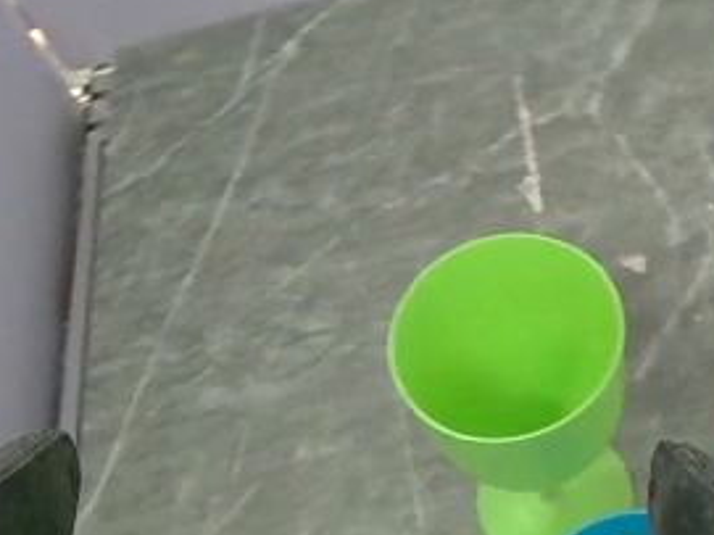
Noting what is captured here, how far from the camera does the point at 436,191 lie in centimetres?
61.6

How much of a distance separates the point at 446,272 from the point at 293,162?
0.941 feet

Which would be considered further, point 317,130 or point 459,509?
point 317,130

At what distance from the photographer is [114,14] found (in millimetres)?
741

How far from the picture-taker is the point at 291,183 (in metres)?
0.649

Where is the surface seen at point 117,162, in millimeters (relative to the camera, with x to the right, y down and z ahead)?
(-161, -70, 700)

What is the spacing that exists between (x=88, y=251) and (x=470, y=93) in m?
0.263

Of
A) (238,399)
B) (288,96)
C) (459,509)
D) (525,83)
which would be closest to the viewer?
(459,509)

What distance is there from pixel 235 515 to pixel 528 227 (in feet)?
0.741

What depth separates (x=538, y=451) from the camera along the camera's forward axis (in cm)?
35.0

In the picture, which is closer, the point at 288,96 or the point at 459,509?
the point at 459,509

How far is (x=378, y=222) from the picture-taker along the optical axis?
61.5 centimetres

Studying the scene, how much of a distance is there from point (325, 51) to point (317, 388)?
254 mm

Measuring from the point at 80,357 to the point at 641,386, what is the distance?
12.89 inches

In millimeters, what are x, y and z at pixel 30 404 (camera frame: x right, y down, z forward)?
(-195, 82, 615)

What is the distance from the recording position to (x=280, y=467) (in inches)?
21.35

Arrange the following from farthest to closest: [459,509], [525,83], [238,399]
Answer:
1. [525,83]
2. [238,399]
3. [459,509]

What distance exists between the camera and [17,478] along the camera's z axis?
12.4 cm

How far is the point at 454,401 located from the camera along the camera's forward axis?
1.333 ft

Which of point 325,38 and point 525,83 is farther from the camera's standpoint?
point 325,38

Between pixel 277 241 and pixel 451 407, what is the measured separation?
247 millimetres

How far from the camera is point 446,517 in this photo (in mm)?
504

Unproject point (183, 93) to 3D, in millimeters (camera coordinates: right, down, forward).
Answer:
(-119, -118, 718)
